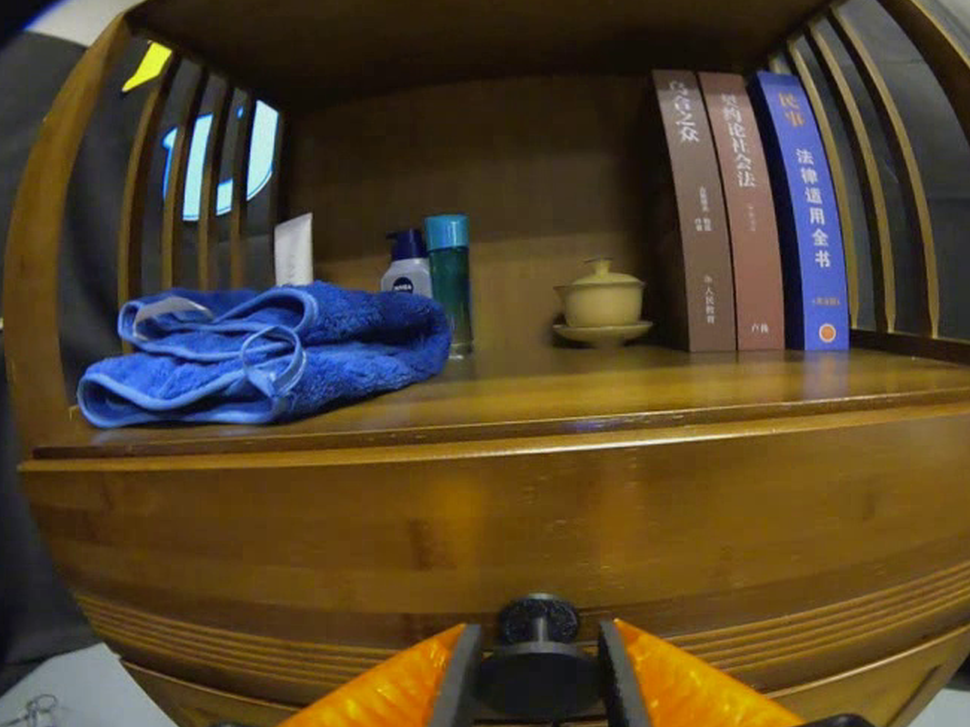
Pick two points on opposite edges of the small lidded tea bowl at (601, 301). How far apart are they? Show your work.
Physical size: about 6.8 cm
Edge pixels: (562, 303), (642, 303)
Size in the image = 642 - 562 = 80 px
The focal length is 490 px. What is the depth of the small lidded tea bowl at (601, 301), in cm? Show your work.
Distance = focal length * physical size / size in the image = 490 * 6.8 / 80 = 41.6 cm
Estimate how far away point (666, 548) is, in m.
0.141
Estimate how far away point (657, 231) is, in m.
0.396
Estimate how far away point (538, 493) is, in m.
0.137
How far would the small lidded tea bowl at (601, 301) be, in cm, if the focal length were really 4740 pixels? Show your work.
Distance = focal length * physical size / size in the image = 4740 * 6.8 / 80 = 402.9 cm
